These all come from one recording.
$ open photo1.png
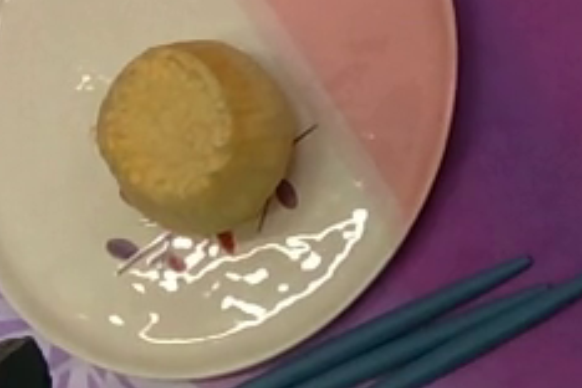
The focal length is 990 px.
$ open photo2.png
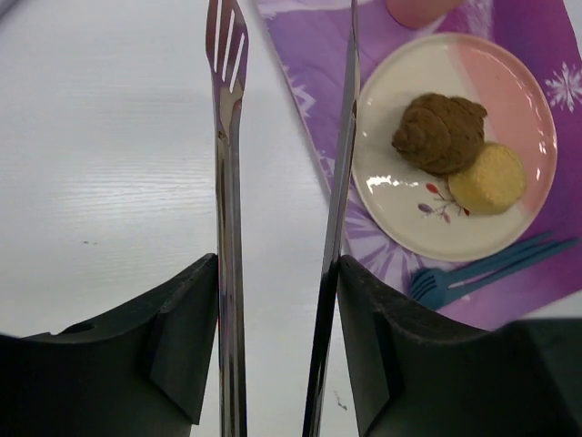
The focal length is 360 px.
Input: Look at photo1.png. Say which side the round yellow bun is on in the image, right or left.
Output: left
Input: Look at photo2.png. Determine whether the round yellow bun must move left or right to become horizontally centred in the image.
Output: left
